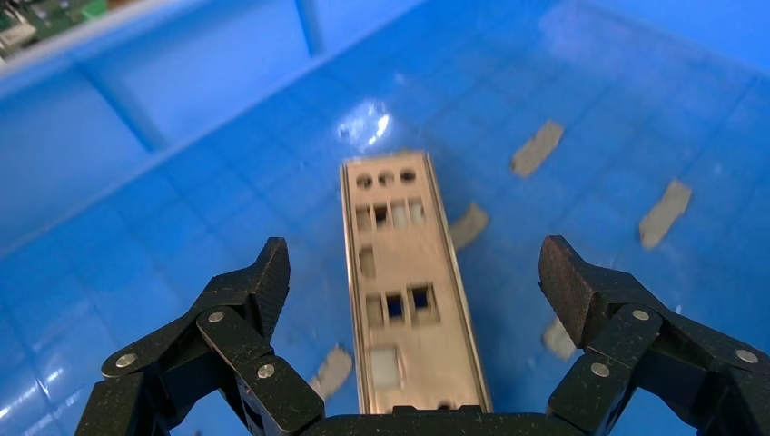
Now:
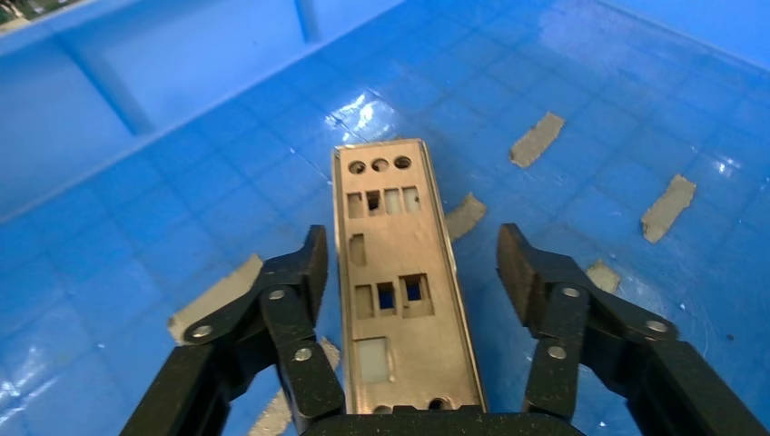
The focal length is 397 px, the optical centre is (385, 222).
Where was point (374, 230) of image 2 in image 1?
[382, 242]
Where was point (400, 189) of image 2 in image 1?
[406, 201]
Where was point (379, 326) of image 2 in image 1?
[389, 335]
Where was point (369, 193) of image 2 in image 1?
[376, 206]
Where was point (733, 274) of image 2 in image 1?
[728, 278]
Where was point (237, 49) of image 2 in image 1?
[245, 66]
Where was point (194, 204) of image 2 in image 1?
[209, 219]
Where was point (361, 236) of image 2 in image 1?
[370, 249]
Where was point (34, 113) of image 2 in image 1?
[57, 137]
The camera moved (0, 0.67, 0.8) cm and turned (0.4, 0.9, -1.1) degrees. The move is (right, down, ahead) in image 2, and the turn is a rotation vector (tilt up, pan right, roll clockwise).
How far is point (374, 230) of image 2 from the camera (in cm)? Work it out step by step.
Match in image 1: (382, 242)
Lens distortion: small
With the camera's turn undone = (382, 242) rotated by (-0.4, -0.9, 1.1) degrees = (375, 245)
Disparity in y = 245 − 230 = 15 px
Pixels from centre = 245 − 222 = 23 px
Depth = (focal length × move down − pixels from centre × move ahead) / disparity = (397 × 0.67 − 23 × 0.8) / 15 = (265.99 − 18.4) / 15 = 247.59 / 15 = 16.5 cm
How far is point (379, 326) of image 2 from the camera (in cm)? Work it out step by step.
Match in image 1: (389, 335)
Lens distortion: small
With the camera's turn undone = (389, 335) rotated by (-0.4, -0.9, 1.1) degrees = (381, 338)
Disparity in y = 338 − 326 = 12 px
Pixels from centre = 338 − 222 = 116 px
Depth = (focal length × move down − pixels from centre × move ahead) / disparity = (397 × 0.67 − 116 × 0.8) / 12 = (265.99 − 92.8) / 12 = 173.19 / 12 = 14.4 cm
